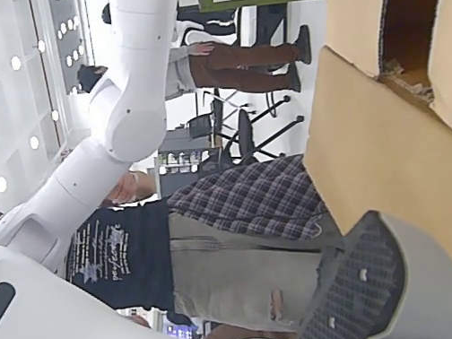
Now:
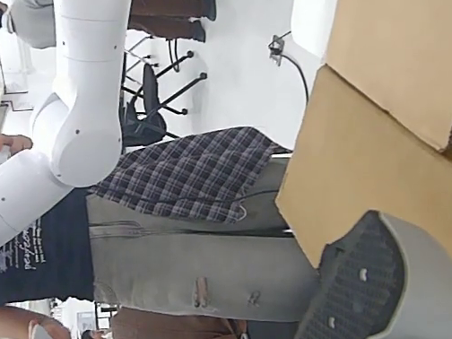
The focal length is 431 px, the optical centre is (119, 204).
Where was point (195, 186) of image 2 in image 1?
[270, 206]
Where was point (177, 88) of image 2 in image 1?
[272, 131]
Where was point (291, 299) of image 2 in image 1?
hidden
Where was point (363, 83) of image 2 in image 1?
[347, 54]
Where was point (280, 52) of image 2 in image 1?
hidden
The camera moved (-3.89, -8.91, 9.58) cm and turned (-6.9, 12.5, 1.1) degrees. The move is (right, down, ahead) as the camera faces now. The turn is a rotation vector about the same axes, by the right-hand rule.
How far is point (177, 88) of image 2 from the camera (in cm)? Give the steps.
In image 1: (272, 131)
Lens distortion: small
Corrected for the turn = (272, 131) rotated by (6.9, -12.5, -1.1) degrees = (173, 79)
Shift in y = 79 − 88 = -9 px, too small to triangulate
Depth ≈ 380.2 cm
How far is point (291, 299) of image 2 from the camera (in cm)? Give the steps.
In image 1: hidden, so can't triangulate
Depth ≈ 89.0 cm
